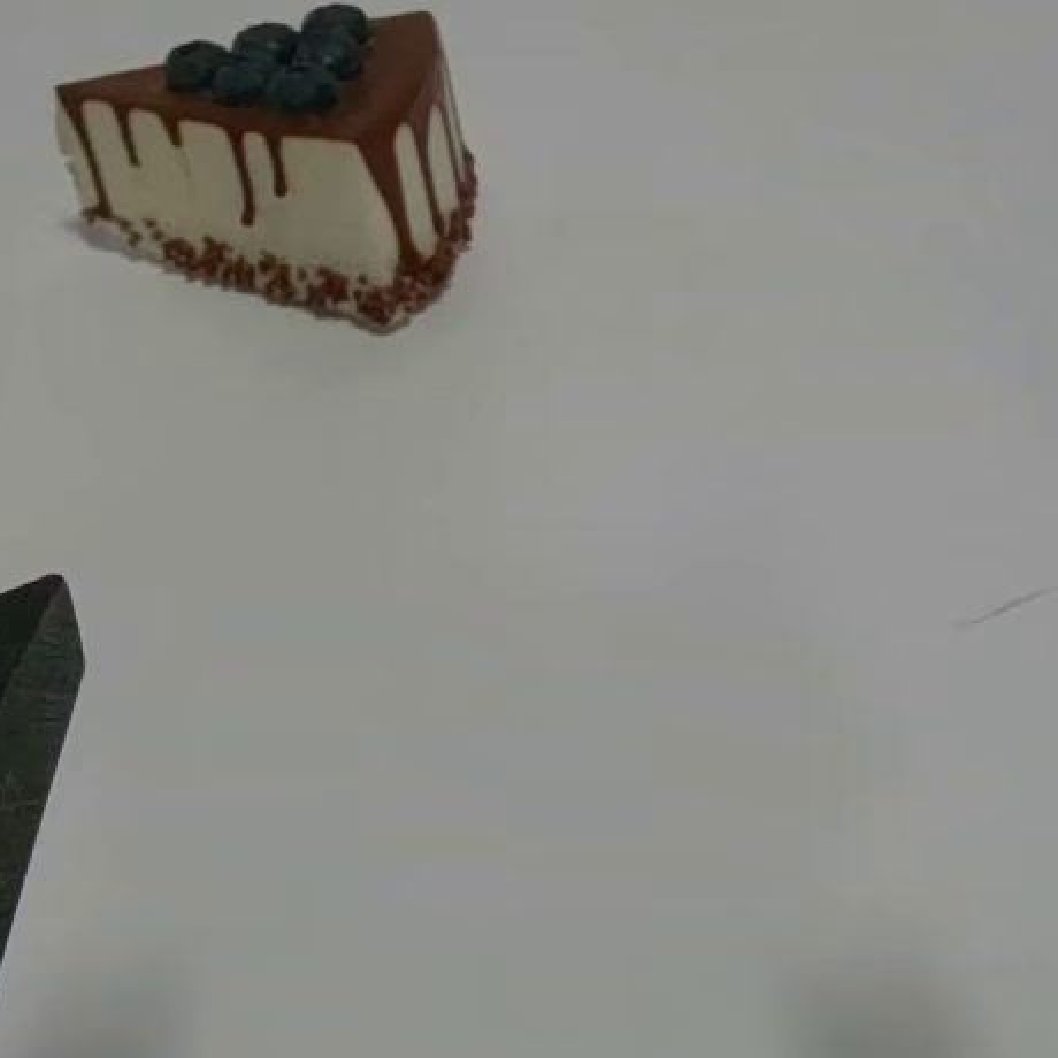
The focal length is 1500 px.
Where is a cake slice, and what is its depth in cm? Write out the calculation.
Position in the image: (265, 157)
Endpoints: (237, 42), (309, 309)
Size in pixels = sqrt((309 - 237)^2 + (309 - 42)^2) = 277 px
Actual size: about 5.9 cm
Distance from the camera = focal length * actual size / size in pixels = 1500 * 5.9 / 277 = 31.9 cm
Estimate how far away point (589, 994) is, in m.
0.211
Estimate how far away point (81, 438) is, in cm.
31.8
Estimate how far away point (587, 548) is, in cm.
27.9
